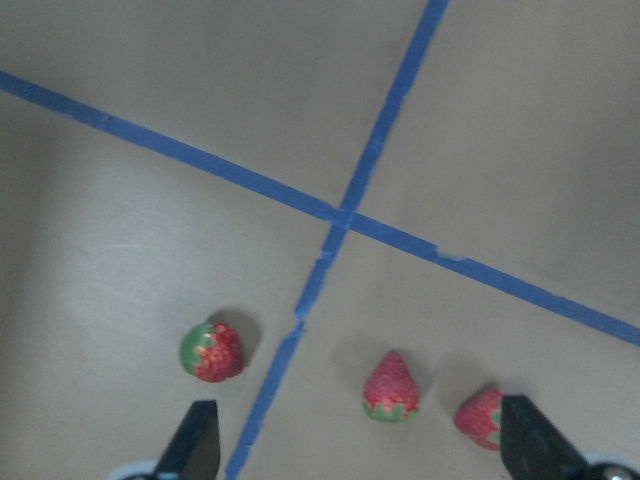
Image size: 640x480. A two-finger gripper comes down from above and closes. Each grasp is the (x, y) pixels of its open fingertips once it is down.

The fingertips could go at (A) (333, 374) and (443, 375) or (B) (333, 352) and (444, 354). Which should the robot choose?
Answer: A

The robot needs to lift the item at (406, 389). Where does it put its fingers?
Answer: [[341, 390], [432, 370]]

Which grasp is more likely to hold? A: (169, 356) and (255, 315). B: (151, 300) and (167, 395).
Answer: A

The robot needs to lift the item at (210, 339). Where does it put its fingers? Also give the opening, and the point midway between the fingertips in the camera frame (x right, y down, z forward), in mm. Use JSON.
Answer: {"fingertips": [[174, 318], [263, 373]], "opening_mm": 58, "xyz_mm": [-57, 58, 258]}

